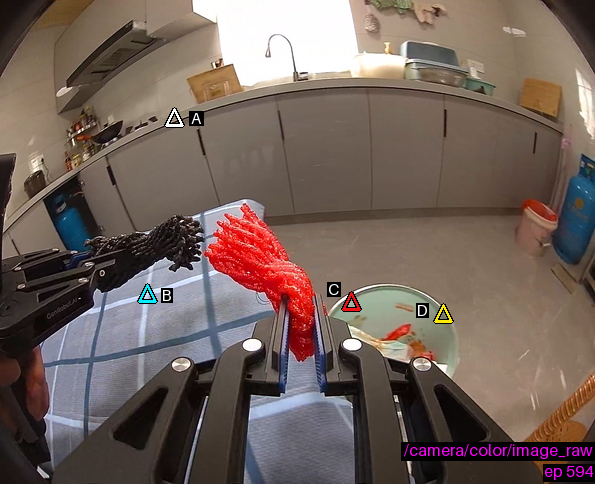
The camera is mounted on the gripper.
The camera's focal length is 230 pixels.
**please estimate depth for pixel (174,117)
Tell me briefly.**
The distance between the lens and pixel (174,117) is 37.4 in.

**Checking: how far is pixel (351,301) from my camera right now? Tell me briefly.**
The scene depth at pixel (351,301) is 14.3 in.

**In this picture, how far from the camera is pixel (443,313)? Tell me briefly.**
The z-distance from the camera to pixel (443,313) is 11.7 in.

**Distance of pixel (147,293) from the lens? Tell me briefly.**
The camera is separated from pixel (147,293) by 11.5 in.

